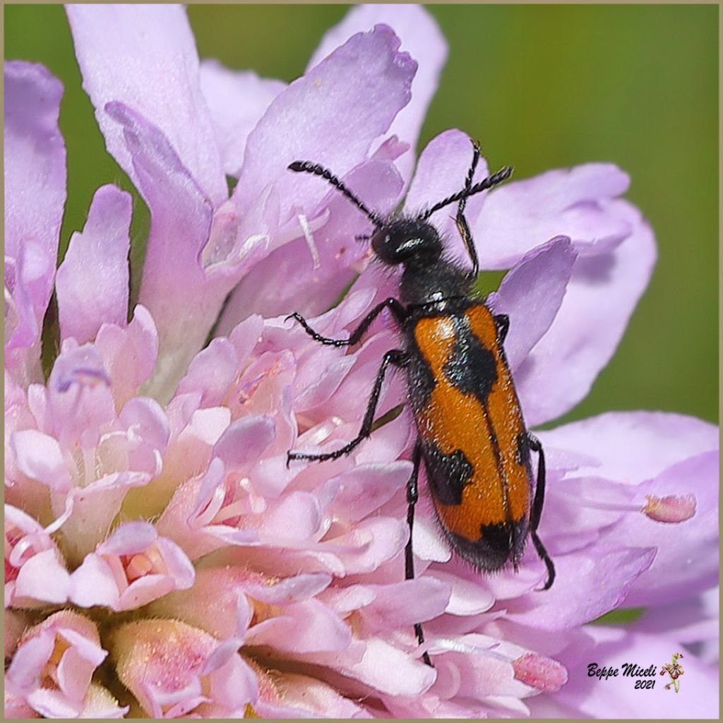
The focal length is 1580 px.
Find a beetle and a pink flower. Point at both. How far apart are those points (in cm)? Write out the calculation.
Beetle: pixel (453, 387), depth ≈ 4.7 cm
Pink flower: pixel (263, 390), depth ≈ 4.4 cm
Gap across the image ≈ 0.5 cm
Depth gap = 4.7 - 4.4 = 0.3 cm
Straight-line distance = sqrt(gap across the image^2 + depth gap^2) = sqrt(0.5^2 + 0.3^2) = 0.6 cm
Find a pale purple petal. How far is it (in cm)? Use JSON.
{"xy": [171, 243], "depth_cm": 4.4}
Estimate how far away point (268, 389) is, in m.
0.044
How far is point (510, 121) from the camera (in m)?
0.069
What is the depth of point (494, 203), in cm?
5.0
